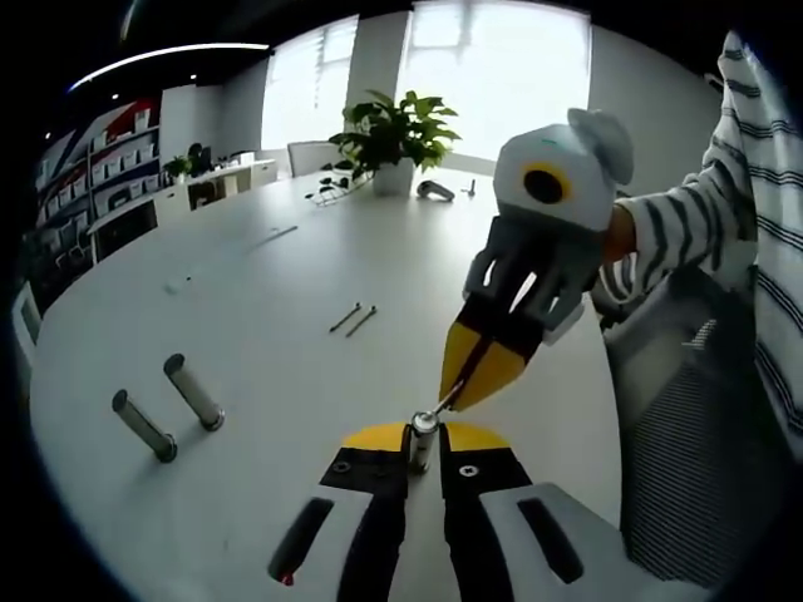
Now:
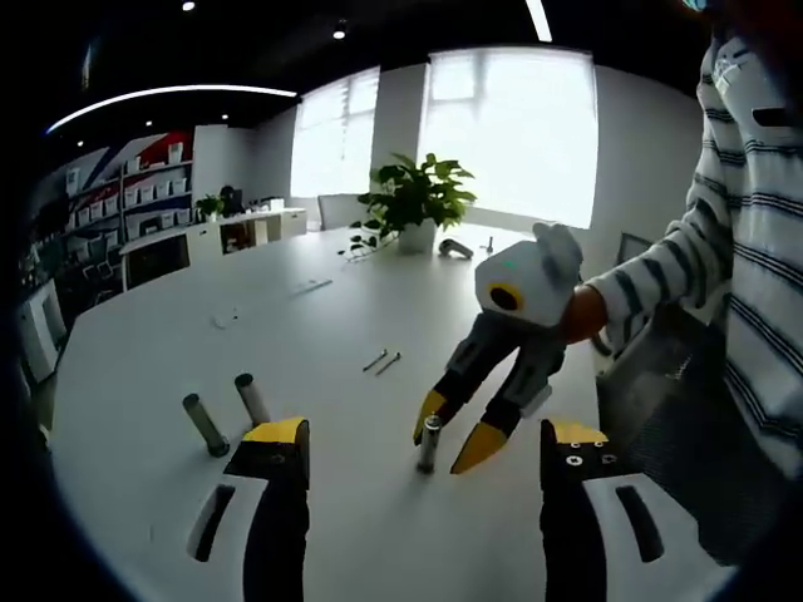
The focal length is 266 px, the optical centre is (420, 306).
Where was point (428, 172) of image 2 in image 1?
[407, 111]
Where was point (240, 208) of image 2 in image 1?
[209, 166]
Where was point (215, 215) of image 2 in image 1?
[183, 176]
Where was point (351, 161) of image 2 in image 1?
[325, 108]
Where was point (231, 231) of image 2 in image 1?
[200, 191]
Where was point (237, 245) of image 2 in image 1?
[207, 203]
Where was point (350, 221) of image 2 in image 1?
[321, 164]
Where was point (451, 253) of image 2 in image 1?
[430, 196]
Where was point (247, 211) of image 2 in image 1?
[216, 168]
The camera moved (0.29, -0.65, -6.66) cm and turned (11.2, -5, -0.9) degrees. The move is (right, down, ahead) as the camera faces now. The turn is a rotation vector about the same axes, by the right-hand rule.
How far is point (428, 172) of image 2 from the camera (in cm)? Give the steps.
In image 1: (407, 111)
Lens distortion: too large to triangulate
Depth by eye: about 85.7 cm
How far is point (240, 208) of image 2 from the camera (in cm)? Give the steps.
In image 1: (209, 166)
Lens distortion: too large to triangulate
Depth by eye: about 278.7 cm
